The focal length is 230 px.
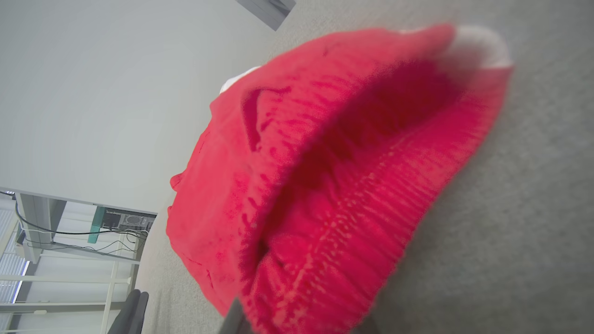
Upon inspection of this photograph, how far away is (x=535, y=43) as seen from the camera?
0.210ft

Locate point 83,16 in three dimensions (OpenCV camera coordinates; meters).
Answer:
(-0.381, -0.270, 0.386)

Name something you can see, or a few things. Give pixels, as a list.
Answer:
- red waistband (325, 185)

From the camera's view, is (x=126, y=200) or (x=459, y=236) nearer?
(x=459, y=236)

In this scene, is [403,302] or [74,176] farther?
[74,176]

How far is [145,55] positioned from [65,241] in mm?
1022

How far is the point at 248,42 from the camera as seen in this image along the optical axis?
48.8cm

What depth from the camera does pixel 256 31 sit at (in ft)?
1.55

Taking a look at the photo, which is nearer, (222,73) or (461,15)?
(461,15)

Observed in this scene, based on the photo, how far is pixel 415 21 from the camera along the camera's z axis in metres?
0.10

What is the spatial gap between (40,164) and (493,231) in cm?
90.3

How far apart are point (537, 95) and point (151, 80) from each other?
2.084 ft

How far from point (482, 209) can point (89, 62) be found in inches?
25.34

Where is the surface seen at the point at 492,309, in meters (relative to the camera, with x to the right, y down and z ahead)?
(0.051, 0.037, 0.056)

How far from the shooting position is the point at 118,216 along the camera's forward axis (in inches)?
40.07

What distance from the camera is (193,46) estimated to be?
0.48 metres

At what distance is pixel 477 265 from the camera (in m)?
0.06

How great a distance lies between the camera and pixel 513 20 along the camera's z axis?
71mm
